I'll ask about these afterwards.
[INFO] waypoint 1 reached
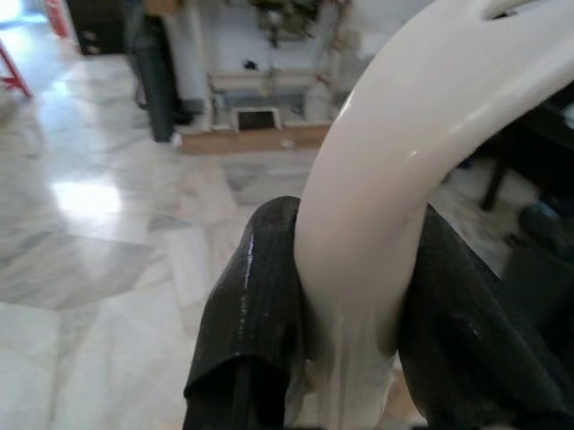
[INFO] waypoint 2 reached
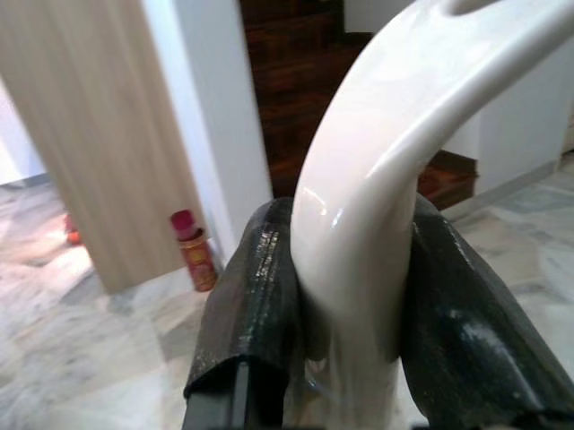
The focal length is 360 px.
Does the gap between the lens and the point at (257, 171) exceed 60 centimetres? yes
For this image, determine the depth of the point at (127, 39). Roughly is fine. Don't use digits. one hundred ten centimetres
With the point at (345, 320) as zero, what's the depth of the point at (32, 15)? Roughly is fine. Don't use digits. ninety-one centimetres
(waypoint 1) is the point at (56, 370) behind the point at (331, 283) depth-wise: yes
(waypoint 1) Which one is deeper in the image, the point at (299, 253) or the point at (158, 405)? the point at (158, 405)
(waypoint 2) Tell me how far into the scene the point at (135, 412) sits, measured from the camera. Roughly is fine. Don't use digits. ninety-three centimetres
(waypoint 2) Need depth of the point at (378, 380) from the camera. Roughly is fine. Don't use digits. seven centimetres
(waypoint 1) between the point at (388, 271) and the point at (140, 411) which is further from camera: the point at (140, 411)
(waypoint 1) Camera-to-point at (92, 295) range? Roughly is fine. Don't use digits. one hundred two centimetres
